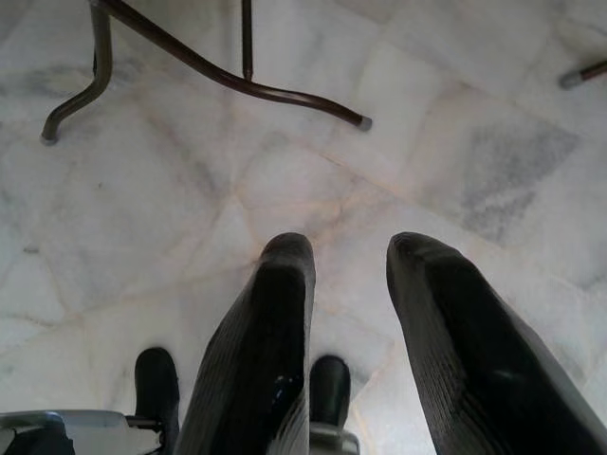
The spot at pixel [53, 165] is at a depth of 0.792 meters.
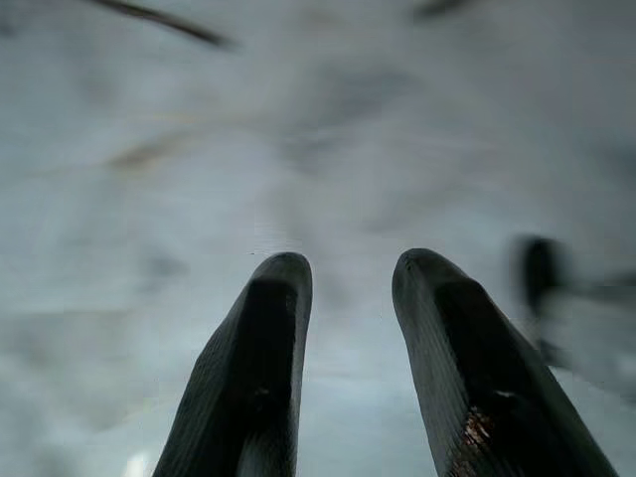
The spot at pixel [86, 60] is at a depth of 0.918 meters.
